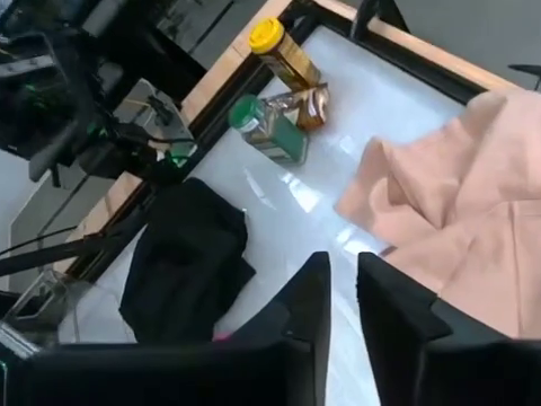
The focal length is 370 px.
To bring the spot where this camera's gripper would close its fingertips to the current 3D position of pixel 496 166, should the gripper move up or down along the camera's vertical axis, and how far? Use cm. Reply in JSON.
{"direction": "up", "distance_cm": 5.1}

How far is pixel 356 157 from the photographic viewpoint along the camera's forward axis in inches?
17.36

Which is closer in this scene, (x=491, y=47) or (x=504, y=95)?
(x=504, y=95)

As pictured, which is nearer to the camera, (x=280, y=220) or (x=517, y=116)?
(x=517, y=116)

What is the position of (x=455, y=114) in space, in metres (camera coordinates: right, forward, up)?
(0.201, 0.377, 0.096)

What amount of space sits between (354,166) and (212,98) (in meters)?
0.348

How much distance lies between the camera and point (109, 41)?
2.792 ft

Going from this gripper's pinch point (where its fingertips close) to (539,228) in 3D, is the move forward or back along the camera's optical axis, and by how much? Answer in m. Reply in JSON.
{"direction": "forward", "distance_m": 0.174}

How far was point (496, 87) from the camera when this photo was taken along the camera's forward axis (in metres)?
0.354

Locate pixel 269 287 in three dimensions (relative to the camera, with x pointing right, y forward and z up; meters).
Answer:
(0.001, 0.451, -0.103)

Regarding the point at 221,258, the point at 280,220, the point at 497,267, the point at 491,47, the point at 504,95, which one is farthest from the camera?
the point at 491,47

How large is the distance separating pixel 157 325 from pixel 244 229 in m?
0.155

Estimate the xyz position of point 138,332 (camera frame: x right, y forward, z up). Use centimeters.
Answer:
(-16.3, 47.4, -16.1)

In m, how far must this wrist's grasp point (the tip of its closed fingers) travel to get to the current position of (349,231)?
0.309

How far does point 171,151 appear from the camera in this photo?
25.88 inches

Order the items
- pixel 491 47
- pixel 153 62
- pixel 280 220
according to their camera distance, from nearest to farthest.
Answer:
pixel 280 220, pixel 153 62, pixel 491 47

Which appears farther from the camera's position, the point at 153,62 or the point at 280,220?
the point at 153,62

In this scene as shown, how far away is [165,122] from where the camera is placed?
28.63 inches

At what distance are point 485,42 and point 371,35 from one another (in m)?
1.141

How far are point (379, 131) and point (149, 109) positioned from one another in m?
0.512

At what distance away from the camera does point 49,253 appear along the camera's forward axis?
63.2 cm

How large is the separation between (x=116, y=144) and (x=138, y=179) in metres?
0.197

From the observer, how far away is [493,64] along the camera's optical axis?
49.84 inches

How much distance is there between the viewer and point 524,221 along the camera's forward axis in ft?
0.944

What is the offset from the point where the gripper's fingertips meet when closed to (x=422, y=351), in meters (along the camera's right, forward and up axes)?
(0.002, -0.050, -0.005)

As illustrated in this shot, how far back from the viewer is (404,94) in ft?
1.412

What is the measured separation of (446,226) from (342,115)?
23.8 centimetres
